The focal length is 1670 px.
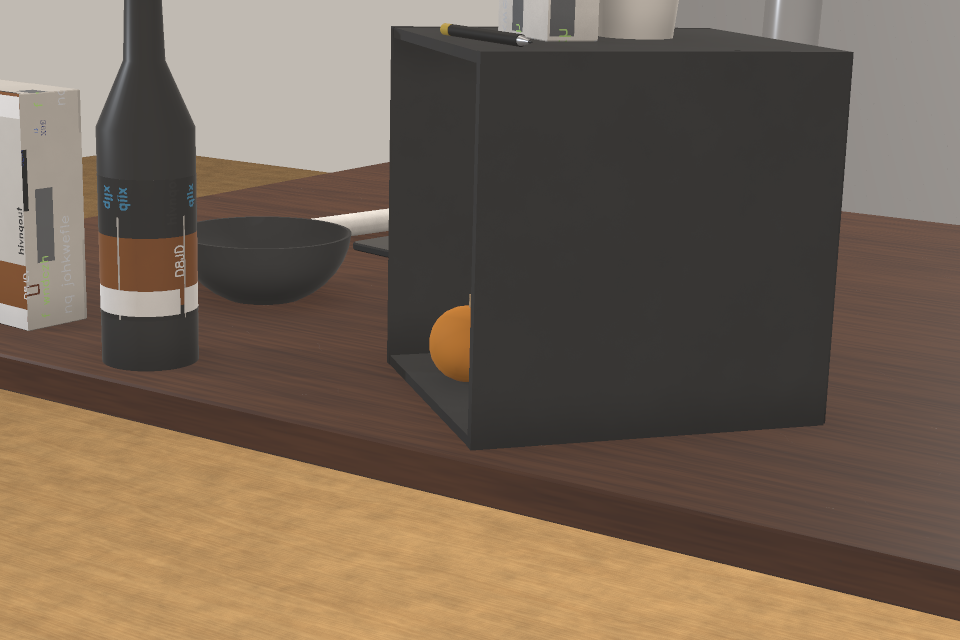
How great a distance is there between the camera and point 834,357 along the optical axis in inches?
54.80

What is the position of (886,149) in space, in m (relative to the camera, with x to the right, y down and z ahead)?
(1.218, -0.511, 4.994)

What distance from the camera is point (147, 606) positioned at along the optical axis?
2706 mm

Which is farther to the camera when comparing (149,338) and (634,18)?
(149,338)

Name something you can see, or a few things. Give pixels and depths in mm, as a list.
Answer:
- pen [485, 35]: 1145 mm

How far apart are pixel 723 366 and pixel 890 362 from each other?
10.73 inches

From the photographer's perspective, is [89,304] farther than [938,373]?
Yes

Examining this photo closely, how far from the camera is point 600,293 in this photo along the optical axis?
112.6 centimetres

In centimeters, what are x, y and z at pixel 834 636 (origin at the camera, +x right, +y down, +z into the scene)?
(56.6, 50.5, 266.0)

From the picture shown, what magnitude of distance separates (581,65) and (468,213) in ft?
0.87

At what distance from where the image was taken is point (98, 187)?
1.28 metres

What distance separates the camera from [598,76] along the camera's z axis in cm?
109.0

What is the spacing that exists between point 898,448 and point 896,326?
37.2 cm

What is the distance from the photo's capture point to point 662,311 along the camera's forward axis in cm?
114.3

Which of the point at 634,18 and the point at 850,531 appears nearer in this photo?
the point at 850,531

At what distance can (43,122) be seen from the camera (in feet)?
4.54

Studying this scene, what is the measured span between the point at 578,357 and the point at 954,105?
3827 millimetres

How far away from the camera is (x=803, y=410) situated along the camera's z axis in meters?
1.20
